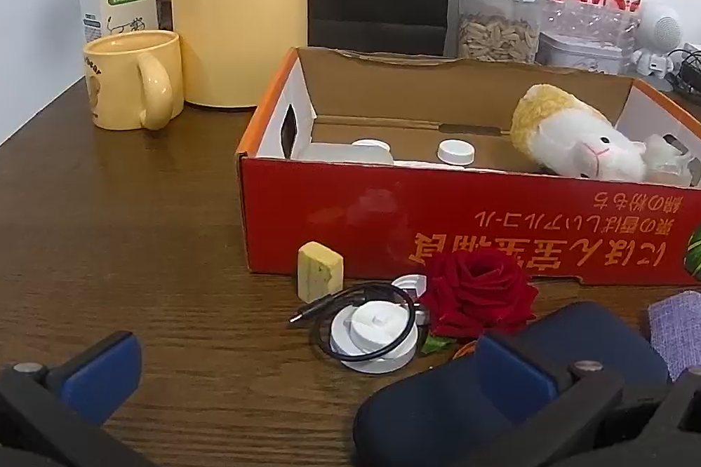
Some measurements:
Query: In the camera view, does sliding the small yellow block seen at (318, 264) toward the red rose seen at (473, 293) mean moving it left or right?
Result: Right
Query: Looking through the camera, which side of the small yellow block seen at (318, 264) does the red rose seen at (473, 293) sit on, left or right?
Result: Right
